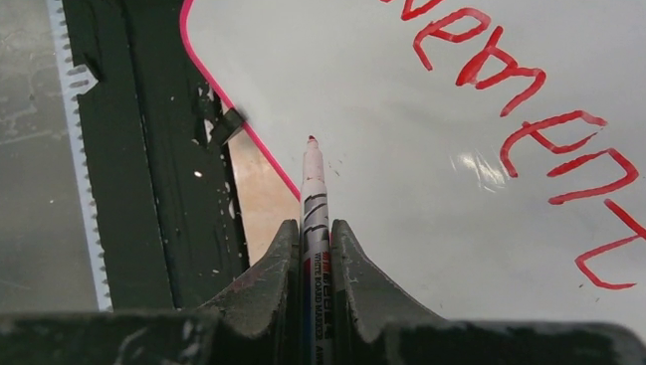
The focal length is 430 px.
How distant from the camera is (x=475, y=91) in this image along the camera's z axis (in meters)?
0.187

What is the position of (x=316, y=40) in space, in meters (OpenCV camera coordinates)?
(-0.004, -0.077, 0.230)

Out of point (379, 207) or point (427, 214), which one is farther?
point (379, 207)

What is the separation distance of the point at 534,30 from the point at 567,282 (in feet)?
0.383

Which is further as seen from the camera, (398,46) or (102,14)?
(102,14)

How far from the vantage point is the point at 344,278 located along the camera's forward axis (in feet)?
0.306

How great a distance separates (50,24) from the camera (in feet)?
1.185

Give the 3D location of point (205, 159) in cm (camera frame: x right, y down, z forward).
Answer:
(-9.4, -1.8, 34.6)

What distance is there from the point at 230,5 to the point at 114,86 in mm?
151

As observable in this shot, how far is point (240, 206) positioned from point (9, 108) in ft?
0.722

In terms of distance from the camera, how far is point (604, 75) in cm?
15.3

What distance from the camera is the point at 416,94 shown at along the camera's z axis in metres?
0.207

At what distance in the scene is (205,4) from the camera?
271 millimetres

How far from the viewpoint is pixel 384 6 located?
0.197m

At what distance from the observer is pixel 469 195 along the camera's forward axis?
0.697 ft

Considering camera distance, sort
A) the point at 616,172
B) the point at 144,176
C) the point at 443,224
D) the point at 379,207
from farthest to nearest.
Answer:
the point at 144,176, the point at 379,207, the point at 443,224, the point at 616,172

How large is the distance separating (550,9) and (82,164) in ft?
1.163

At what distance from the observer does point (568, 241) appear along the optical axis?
19.0 centimetres

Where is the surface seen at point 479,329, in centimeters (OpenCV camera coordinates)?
(1.2, 1.2, 3.4)

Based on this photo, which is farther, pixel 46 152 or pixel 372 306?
pixel 46 152

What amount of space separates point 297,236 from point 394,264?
15.7 cm

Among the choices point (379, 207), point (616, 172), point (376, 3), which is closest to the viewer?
point (616, 172)

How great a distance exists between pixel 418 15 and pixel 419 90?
3.4 cm
